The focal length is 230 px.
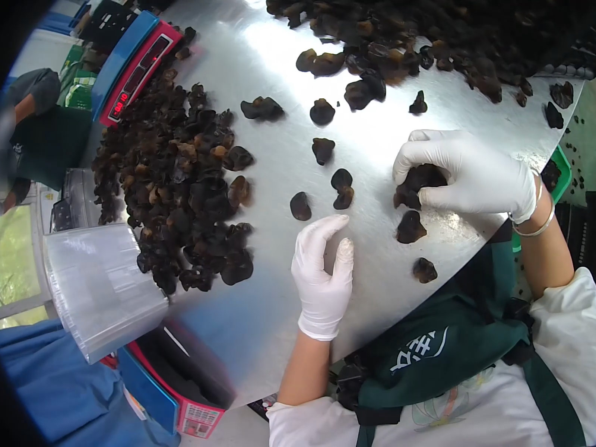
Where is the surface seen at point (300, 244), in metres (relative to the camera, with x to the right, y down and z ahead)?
(0.003, 0.023, 0.256)

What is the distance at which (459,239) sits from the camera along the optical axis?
0.786 ft

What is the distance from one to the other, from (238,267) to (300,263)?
0.122 metres

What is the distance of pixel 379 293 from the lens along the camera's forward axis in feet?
0.931

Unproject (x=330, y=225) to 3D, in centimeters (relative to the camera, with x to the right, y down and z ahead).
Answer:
(3.5, 0.2, 24.4)

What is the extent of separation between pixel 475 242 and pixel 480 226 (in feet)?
0.073

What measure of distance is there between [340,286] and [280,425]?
8.79 inches

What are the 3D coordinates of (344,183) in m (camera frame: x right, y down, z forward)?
(0.056, -0.049, 0.273)

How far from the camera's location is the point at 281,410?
0.256m

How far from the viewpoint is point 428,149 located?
15.4 centimetres

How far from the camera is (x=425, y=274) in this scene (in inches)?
9.48

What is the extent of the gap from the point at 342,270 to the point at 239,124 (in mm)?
271

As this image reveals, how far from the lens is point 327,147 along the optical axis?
28.0cm

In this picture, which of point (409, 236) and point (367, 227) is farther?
point (367, 227)

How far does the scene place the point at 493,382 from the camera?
12.7cm

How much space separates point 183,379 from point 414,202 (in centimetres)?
60.5

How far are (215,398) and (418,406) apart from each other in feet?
1.512

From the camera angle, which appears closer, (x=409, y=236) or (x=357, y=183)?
(x=409, y=236)

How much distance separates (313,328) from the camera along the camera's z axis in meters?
0.259

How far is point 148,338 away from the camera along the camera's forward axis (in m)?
0.433
